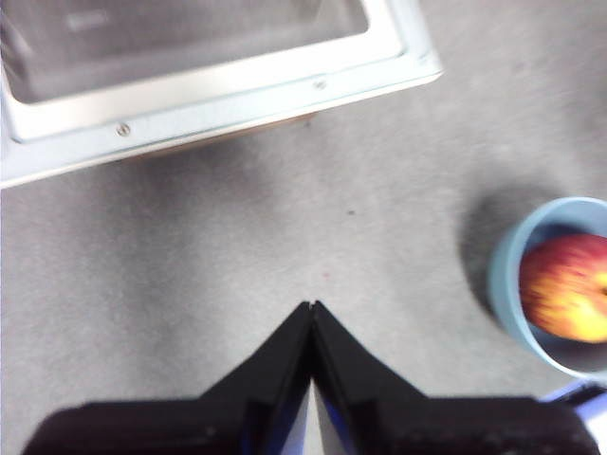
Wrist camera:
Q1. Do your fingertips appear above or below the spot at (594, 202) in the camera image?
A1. Below

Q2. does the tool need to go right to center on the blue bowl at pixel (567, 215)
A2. Yes

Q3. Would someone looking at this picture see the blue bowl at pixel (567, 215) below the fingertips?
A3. No

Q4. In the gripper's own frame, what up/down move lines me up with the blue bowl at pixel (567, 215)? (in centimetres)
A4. Down 3.0 cm

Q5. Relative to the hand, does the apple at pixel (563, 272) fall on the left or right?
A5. Right

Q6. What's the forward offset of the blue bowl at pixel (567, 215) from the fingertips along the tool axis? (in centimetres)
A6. Approximately 19.1 cm

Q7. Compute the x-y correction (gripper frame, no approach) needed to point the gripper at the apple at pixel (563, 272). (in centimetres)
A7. Right 15.7 cm; down 5.0 cm

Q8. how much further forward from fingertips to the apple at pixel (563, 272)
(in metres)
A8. Approximately 0.139 m

